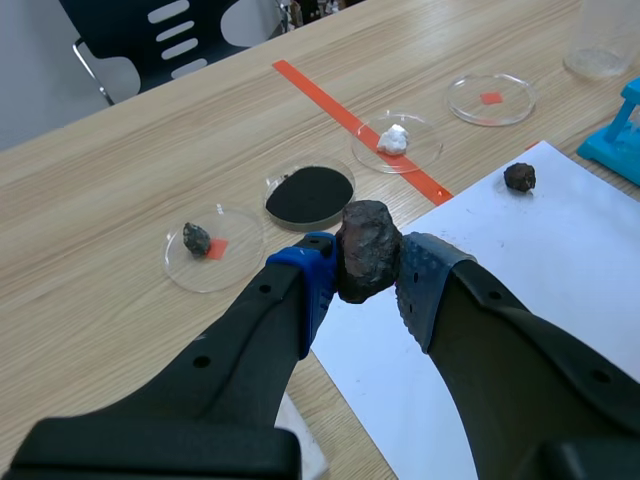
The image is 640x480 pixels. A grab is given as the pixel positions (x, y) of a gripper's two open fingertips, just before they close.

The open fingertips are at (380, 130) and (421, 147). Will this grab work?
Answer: Yes

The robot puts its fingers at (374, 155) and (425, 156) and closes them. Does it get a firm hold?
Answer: No

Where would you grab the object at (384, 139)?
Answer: [[367, 143], [417, 144]]

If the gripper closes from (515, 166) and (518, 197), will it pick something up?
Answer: Yes

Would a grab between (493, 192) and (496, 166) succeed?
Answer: No

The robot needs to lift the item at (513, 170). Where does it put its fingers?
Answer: [[497, 168], [539, 197]]

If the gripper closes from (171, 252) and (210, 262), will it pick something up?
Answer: No

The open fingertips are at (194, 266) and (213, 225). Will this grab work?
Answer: Yes

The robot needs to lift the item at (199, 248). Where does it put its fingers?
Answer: [[178, 242], [220, 247]]

